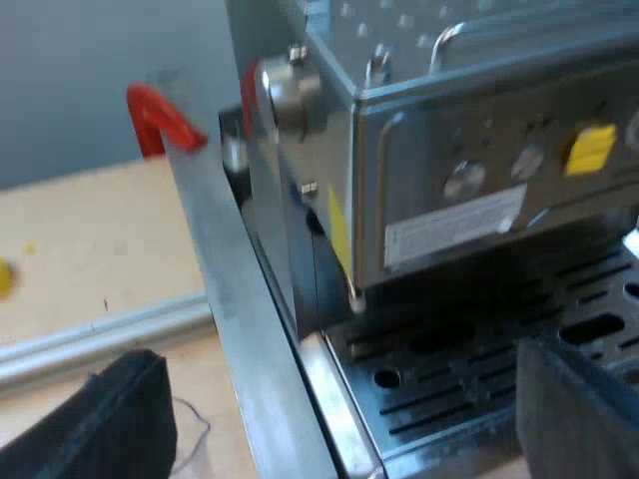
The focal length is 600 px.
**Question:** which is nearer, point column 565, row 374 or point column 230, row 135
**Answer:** Point column 565, row 374

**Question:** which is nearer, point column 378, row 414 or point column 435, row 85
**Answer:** Point column 435, row 85

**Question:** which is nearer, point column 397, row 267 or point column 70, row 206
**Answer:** Point column 397, row 267

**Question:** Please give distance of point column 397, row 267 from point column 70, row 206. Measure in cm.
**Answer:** 51.2 centimeters

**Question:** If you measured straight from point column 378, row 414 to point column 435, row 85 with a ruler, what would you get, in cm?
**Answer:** 27.4 centimeters

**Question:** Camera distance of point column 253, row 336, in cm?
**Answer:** 48.5 centimeters

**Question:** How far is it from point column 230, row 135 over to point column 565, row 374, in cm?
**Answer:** 55.5 centimeters

